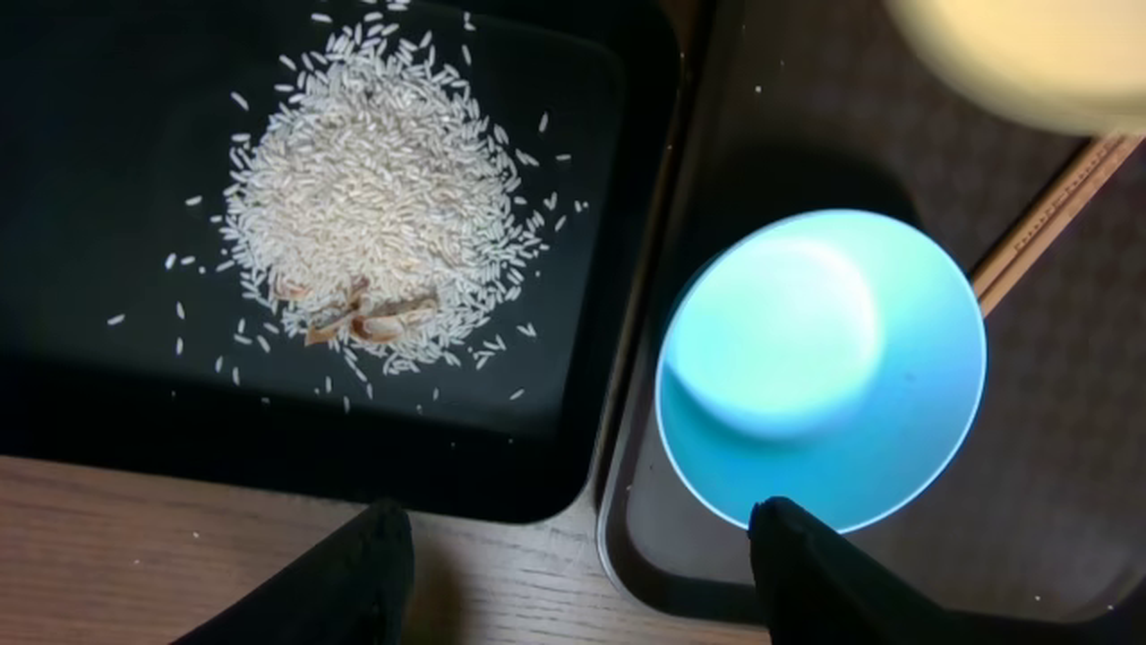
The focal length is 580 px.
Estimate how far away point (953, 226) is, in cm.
24.3
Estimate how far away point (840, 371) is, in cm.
25.1
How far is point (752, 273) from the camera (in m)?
0.24
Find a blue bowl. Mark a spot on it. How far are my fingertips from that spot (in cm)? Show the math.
Where the fingertips would meet: pixel (571, 530), depth ≈ 9.5 cm
Blue bowl: pixel (821, 364), depth ≈ 25.0 cm
Forward = object depth − fingertip depth = 25.0 − 9.5 = 15.5 cm
Right of the fingertips ≈ 10.6 cm
Down from the fingertips ≈ -1.6 cm
Total distance = √(forward² + right² + down²) = √(15.5² + 10.6² + (-1.6)²) = 18.8 cm
